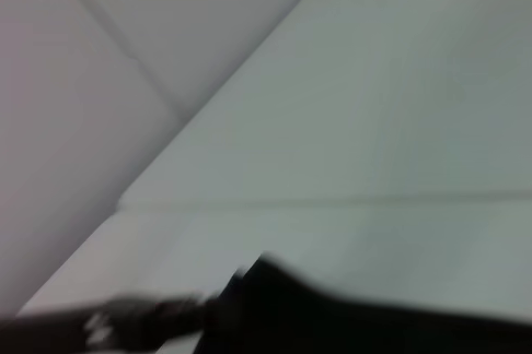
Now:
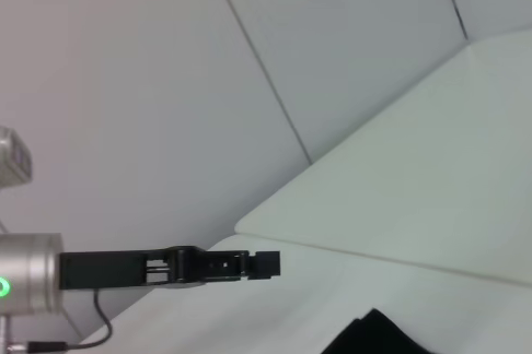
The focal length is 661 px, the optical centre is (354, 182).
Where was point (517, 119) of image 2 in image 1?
[386, 39]
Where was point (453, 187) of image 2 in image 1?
[332, 121]
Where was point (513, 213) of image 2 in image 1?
[394, 136]
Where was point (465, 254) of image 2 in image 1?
[352, 187]
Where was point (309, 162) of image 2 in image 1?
[184, 121]
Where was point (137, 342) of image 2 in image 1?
hidden
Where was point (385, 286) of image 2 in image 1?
[277, 238]
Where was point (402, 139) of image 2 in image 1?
[275, 80]
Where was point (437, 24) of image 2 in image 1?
out of view
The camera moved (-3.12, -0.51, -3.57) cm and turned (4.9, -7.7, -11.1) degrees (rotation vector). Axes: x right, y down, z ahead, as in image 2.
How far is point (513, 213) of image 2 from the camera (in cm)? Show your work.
Same point in image 1: (394, 136)
Lens distortion: small
With the camera's turn undone = (394, 136) rotated by (-4.9, 7.7, 11.1) degrees = (487, 209)
Shift in x = 487 − 513 = -26 px
Pixels from centre = 487 − 354 = 133 px
Depth = (focal length × move right − pixels from centre × move ahead) / shift = (661 × (-3.12) − 133 × (-3.57)) / (-26) = (-2062.32 − (-474.81)) / (-26) = -1587.51 / (-26) = 61.1 cm
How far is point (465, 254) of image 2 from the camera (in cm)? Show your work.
Same point in image 1: (352, 187)
Lens distortion: small
With the camera's turn undone = (352, 187) rotated by (-4.9, 7.7, 11.1) degrees = (435, 252)
Shift in x = 435 − 465 = -30 px
Pixels from centre = 435 − 354 = 81 px
Depth = (focal length × move right − pixels from centre × move ahead) / shift = (661 × (-3.12) − 81 × (-3.57)) / (-30) = (-2062.32 − (-289.17)) / (-30) = -1773.15 / (-30) = 59.1 cm
